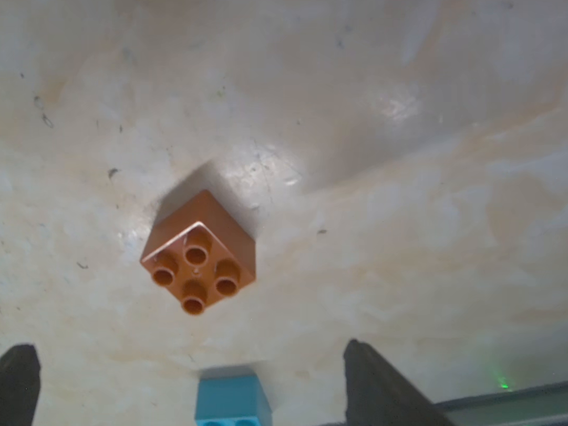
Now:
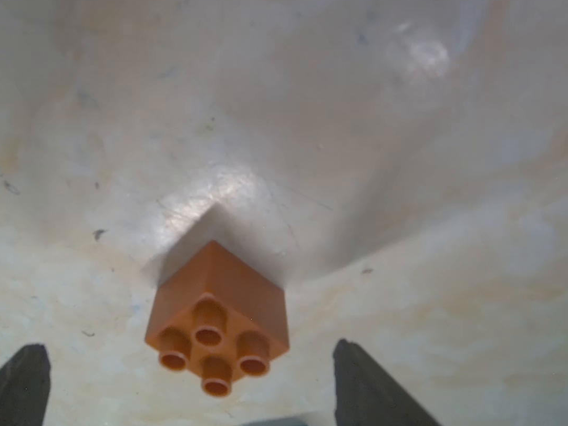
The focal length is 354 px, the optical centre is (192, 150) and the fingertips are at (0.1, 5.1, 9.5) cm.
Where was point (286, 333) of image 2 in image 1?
[254, 272]
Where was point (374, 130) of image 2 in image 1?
[340, 115]
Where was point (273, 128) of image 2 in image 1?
[267, 102]
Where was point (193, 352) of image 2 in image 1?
[179, 272]
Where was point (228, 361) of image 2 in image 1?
[205, 285]
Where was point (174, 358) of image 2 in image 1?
[163, 274]
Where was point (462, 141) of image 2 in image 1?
[400, 133]
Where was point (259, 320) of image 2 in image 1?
[235, 254]
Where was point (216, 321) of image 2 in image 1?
[203, 245]
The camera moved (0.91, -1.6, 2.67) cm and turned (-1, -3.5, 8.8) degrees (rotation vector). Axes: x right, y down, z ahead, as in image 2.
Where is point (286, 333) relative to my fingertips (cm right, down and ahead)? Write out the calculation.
Same point in image 1: (254, 272)
Lens distortion: small
Without the rotation = (254, 272) rotated by (1, 3.5, -8.8) degrees = (294, 254)
Parallax in y = 254 − 333 = -79 px
Pixels from centre = 254 − 150 = 104 px
Depth = (focal length × move down − pixels from centre × move ahead) / parallax = (354 × (-1.6) − 104 × 2.67) / (-79) = (-566.4 − 277.68) / (-79) = -844.08 / (-79) = 10.7 cm
Right of the camera ≈ 2.8 cm
Down from the camera ≈ 5.2 cm
Offset = (right, down, depth) − fingertips = (2.8, 5.2, 10.7) − (0.1, 5.1, 9.5) = (2.7, 0.1, 1.2) cm
Between the fingers? maybe
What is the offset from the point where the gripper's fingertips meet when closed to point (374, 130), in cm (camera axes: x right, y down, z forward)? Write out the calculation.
Same point in image 1: (340, 115)
Lens distortion: small
Without the rotation = (340, 115) rotated by (1, 3.5, -8.8) degrees = (359, 83)
Parallax in y = 83 − 130 = -47 px
Pixels from centre = 83 − 150 = -67 px
Depth = (focal length × move down − pixels from centre × move ahead) / parallax = (354 × (-1.6) − (-67) × 2.67) / (-47) = (-566.4 − (-178.89)) / (-47) = -387.51 / (-47) = 8.2 cm
Right of the camera = (x − centre x) × depth / focal length = (374 − 192) × 8.2 / 354 = 4.2 cm
Down from the camera = (y − centre y) × depth / focal length = (130 − 150) × 8.2 / 354 = -0.5 cm
Offset = (right, down, depth) − fingertips = (4.2, -0.5, 8.2) − (0.1, 5.1, 9.5) = (4.1, -5.6, -1.3) cm
Between the fingers? no
